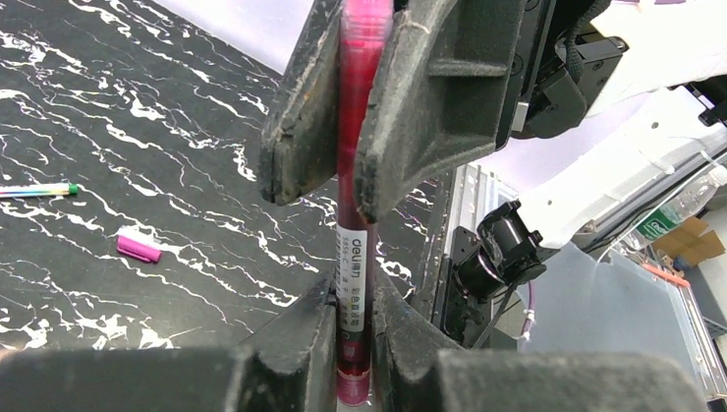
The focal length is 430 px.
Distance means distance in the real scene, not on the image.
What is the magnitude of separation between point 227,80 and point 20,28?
0.26 metres

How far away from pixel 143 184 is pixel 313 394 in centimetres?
46.9

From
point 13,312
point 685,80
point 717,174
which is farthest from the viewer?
point 717,174

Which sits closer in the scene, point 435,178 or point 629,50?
point 629,50

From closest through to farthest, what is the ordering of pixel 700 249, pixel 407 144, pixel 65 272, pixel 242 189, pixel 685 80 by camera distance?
pixel 407 144 < pixel 685 80 < pixel 65 272 < pixel 242 189 < pixel 700 249

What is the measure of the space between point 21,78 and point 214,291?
1.129 ft

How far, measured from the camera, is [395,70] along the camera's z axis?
7.4 cm

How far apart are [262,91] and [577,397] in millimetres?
692

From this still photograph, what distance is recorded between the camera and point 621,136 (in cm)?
42.3

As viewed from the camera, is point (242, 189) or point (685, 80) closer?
point (685, 80)

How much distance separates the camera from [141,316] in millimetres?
381

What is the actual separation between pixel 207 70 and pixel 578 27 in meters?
0.56

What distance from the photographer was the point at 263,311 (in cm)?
43.8

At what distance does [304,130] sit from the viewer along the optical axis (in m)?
0.07

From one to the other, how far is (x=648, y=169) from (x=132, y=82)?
2.018ft

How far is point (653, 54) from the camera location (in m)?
0.27

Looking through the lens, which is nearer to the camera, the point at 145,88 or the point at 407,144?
the point at 407,144

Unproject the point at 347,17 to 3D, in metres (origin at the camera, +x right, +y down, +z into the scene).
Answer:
(-0.003, -0.035, 0.080)

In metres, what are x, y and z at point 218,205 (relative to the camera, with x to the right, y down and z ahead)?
(-0.170, -0.001, 0.498)

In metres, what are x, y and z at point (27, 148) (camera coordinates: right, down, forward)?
(-0.349, -0.059, 0.436)

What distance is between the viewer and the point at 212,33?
2.335ft

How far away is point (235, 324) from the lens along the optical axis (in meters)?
0.42

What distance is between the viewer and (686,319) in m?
0.81
